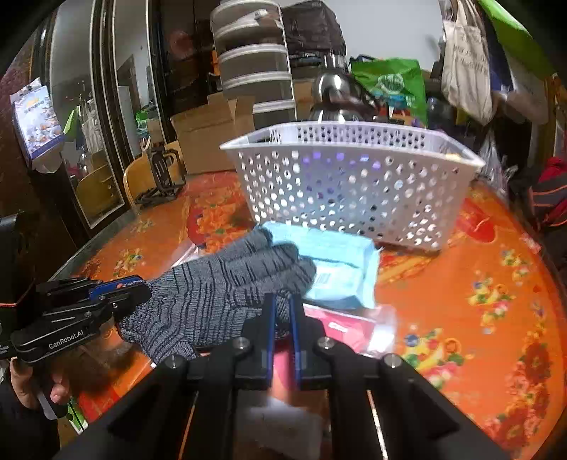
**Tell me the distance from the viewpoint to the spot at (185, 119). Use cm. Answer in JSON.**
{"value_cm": 49.3}

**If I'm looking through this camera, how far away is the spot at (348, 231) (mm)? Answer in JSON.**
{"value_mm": 245}

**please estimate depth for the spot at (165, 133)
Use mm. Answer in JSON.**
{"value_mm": 866}

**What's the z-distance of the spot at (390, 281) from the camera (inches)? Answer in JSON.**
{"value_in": 8.0}

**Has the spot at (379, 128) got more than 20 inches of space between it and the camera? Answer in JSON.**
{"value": false}

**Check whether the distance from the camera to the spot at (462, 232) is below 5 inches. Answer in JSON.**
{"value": false}

